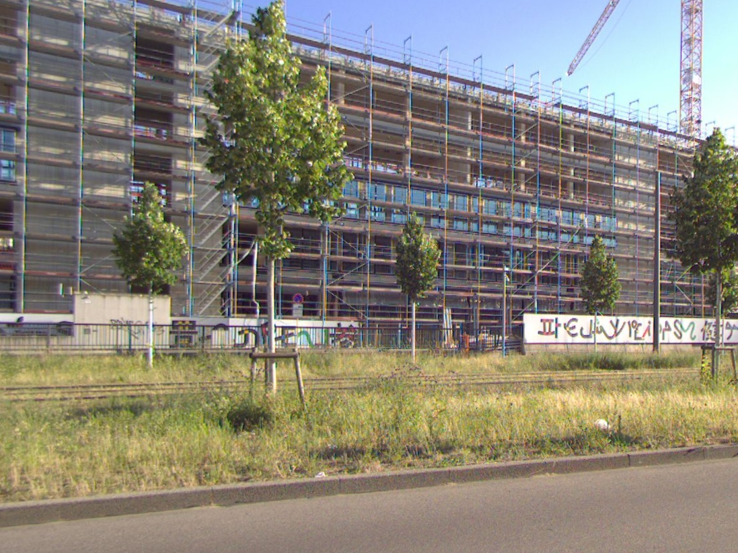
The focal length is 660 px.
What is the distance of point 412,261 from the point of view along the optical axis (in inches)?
1076

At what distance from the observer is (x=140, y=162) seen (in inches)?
1932

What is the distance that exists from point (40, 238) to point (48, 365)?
2198cm

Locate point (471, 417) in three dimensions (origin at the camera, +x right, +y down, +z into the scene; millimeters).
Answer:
(1368, 1799, 8613)

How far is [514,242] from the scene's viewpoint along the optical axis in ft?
178

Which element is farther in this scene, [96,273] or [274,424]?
[96,273]

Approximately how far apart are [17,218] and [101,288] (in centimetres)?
553

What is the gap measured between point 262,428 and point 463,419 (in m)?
2.60

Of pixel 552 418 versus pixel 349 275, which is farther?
pixel 349 275

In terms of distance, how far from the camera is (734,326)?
55137 millimetres

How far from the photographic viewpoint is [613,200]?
59.6 meters

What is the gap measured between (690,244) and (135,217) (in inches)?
696

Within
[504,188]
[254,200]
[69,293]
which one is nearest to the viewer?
[254,200]

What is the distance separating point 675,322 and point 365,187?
1108 inches

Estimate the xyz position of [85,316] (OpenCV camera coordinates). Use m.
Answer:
(-14.09, 2.05, 36.35)

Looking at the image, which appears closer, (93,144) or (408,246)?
(408,246)

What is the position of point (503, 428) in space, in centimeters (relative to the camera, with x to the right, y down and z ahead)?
(160, 173, 762)

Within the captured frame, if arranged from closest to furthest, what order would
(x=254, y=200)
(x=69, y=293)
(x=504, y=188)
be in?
(x=254, y=200), (x=69, y=293), (x=504, y=188)

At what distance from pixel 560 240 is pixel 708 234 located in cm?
4464

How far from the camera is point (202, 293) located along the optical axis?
44.6 meters

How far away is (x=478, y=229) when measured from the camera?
53243 millimetres

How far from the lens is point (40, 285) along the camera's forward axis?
135ft

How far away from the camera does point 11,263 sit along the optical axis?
40.7 m
